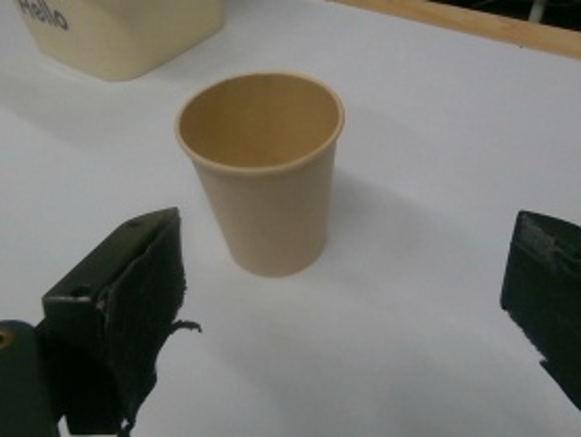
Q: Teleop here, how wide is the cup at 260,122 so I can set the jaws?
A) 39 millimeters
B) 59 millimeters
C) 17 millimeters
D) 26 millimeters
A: B
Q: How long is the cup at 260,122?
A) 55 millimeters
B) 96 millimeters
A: B
